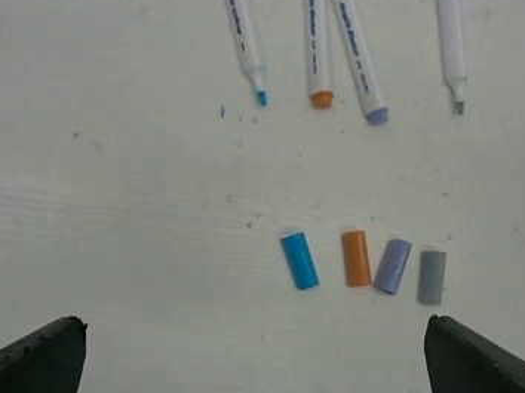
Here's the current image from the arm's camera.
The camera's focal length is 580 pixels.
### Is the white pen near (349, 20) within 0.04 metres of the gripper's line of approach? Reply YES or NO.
NO.

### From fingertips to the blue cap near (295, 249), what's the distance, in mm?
It measures 165 millimetres.

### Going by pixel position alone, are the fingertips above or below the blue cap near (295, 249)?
The fingertips appear below the blue cap near (295, 249) in the picture.

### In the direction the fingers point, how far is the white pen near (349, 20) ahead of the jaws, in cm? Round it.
Estimated 23 centimetres.

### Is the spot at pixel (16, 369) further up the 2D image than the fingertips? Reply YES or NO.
NO.

